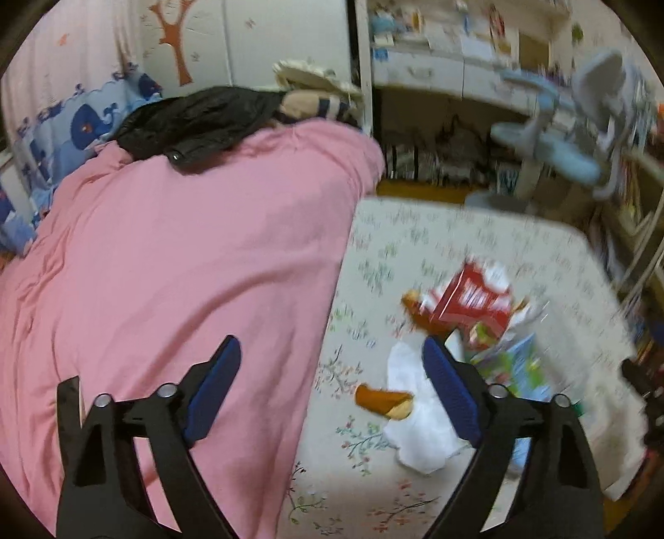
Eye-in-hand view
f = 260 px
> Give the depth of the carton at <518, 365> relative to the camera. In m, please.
about 0.142 m
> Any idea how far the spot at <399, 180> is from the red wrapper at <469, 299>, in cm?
about 129.0 cm
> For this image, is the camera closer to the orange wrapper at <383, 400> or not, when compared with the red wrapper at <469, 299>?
yep
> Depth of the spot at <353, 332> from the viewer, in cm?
about 25.8 cm
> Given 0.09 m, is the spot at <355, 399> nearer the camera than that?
nope
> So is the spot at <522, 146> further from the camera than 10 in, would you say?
yep
